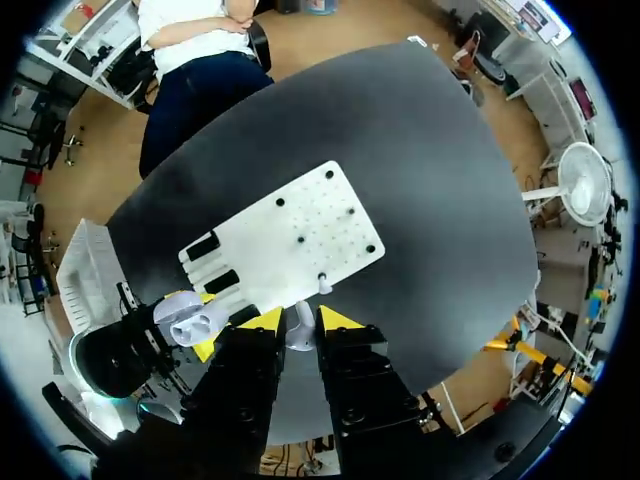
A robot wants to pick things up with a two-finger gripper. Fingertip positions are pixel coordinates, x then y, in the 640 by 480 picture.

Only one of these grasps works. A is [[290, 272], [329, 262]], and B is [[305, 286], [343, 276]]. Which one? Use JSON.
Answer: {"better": "B", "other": "misses"}

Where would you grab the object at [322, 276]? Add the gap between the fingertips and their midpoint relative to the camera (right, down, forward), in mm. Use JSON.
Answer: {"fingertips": [[311, 284], [336, 277]], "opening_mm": 37, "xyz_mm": [22, 68, 294]}

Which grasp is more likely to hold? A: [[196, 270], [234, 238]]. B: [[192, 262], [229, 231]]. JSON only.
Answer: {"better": "B", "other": "slips"}

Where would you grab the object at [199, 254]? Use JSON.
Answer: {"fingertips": [[202, 234], [214, 258]]}

